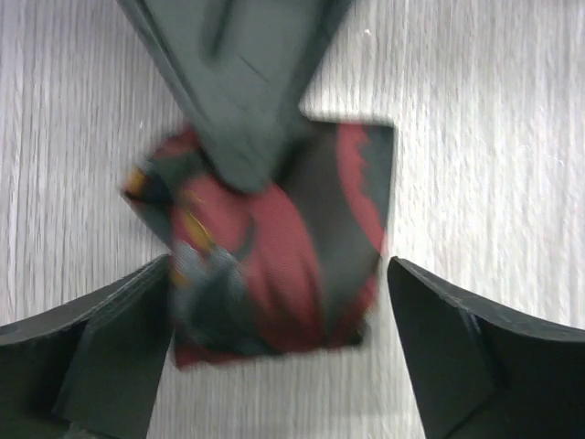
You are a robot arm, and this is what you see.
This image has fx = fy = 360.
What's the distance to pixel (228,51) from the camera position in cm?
7.9 centimeters
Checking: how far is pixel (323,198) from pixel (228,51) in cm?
4.3 centimeters
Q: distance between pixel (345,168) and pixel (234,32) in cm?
4.3 centimeters
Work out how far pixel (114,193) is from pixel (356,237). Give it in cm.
10.9 centimeters
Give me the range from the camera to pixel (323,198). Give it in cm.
9.7 centimeters
